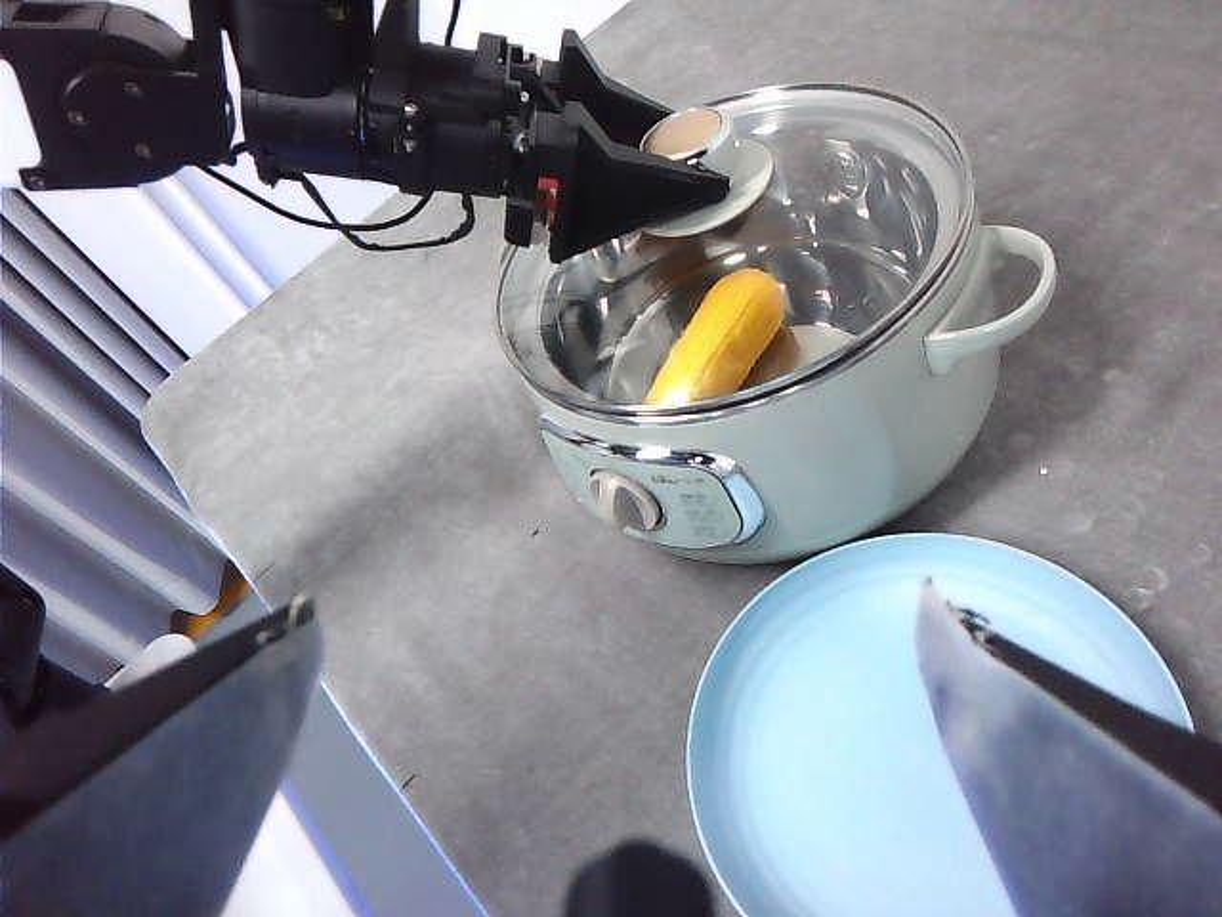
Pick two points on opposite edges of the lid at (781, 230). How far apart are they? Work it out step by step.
Real span ≈ 22.8 cm
Opposite edges: (550, 397), (935, 120)
Span in pixels = √((935 − 550)² + (397 − 120)²) = 474 px
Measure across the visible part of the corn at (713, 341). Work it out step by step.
Real span ≈ 4.1 cm
Opposite edges: (688, 326), (751, 365)
Span in pixels = √((751 − 688)² + (365 − 326)²) = 74 px
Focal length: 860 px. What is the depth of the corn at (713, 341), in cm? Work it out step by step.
Distance = focal length × real span / span in pixels = 860 × 4.1 / 74 = 47.6 cm
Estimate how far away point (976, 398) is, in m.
0.414
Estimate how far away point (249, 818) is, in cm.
10.8
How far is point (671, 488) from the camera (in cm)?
39.1
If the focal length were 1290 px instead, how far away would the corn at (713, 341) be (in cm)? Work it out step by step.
Distance = focal length × real span / span in pixels = 1290 × 4.1 / 74 = 71.5 cm
